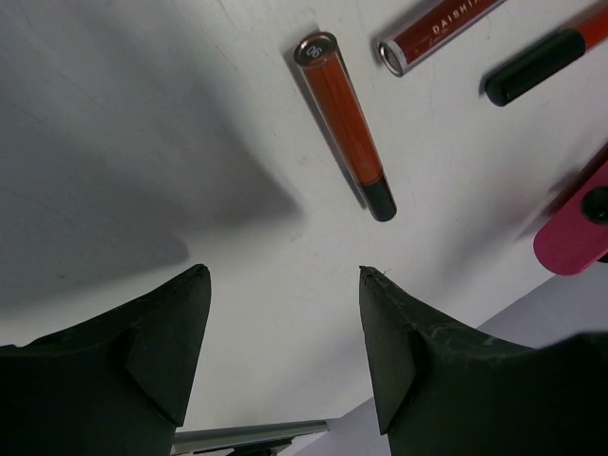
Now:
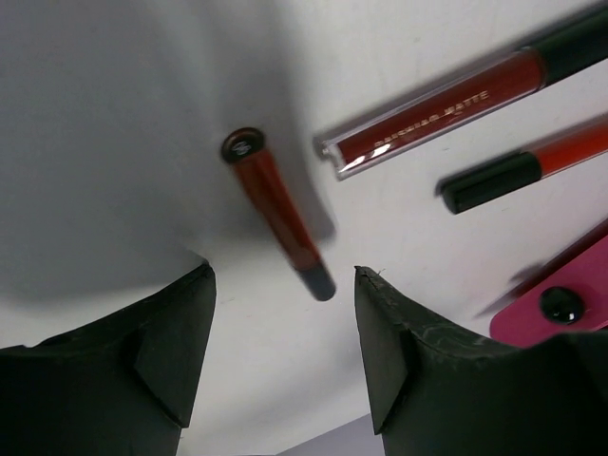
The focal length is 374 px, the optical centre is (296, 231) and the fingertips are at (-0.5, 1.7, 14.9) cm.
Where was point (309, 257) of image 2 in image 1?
[372, 172]
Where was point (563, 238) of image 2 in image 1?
[602, 133]
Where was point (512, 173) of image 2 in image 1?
[556, 52]
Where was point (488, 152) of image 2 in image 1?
[528, 36]
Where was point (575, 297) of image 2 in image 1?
out of view
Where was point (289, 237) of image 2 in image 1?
[353, 148]
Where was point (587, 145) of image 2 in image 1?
out of view
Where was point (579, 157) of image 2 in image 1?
out of view
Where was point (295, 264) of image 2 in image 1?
[359, 179]
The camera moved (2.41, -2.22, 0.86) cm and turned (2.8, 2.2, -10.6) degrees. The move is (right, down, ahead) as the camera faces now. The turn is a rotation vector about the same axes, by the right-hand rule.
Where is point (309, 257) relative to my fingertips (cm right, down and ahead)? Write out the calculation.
Match in image 1: (372, 172)
Lens distortion: small
With the camera's turn undone = (372, 172) rotated by (-2.8, -2.2, 10.6) degrees = (365, 204)
Disparity in x = 365 − 309 = 56 px
Pixels from centre = 365 − 296 = 69 px
Depth = (focal length × move right − pixels from centre × move ahead) ÷ disparity = (374 × 2.41 − 69 × 0.86) ÷ 56 = (901.34 − 59.34) ÷ 56 = 842 ÷ 56 = 15.0 cm
Right of the camera = (x − centre x) × depth ÷ focal length = (309 − 296) × 15.0 ÷ 374 = 0.5 cm
Down from the camera = (y − centre y) × depth ÷ focal length = (257 − 231) × 15.0 ÷ 374 = 1.0 cm
From the fingertips = (right, down, depth) − fingertips = (0.5, 1.0, 15.0) − (-0.5, 1.7, 14.9) = (1.0, -0.7, 0.1) cm
Between the fingers? maybe
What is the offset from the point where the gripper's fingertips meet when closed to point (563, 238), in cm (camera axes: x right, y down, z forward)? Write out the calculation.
Match in image 1: (602, 133)
Lens distortion: small
With the camera's turn undone = (602, 133) rotated by (-2.8, -2.2, 10.6) degrees = (587, 209)
Disparity in y = 209 − 238 = -29 px
Pixels from centre = 209 − 231 = -22 px
Depth = (focal length × move down − pixels from centre × move ahead) ÷ disparity = (374 × (-2.22) − (-22) × 0.86) ÷ (-29) = (-830.28 − (-18.92)) ÷ (-29) = -811.36 ÷ (-29) = 28.0 cm
Right of the camera ≈ 20.3 cm
Down from the camera ≈ 0.6 cm
From the fingertips = (right, down, depth) − fingertips = (20.3, 0.6, 28.0) − (-0.5, 1.7, 14.9) = (20.8, -1.1, 13.1) cm
Between the fingers? no
